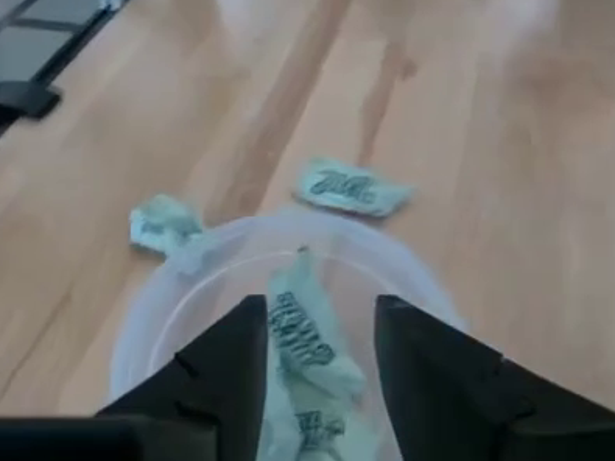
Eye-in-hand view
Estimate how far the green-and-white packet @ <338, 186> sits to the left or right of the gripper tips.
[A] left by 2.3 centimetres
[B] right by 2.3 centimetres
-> B
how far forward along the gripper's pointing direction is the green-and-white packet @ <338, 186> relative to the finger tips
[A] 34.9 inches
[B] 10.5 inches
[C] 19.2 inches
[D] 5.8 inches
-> D
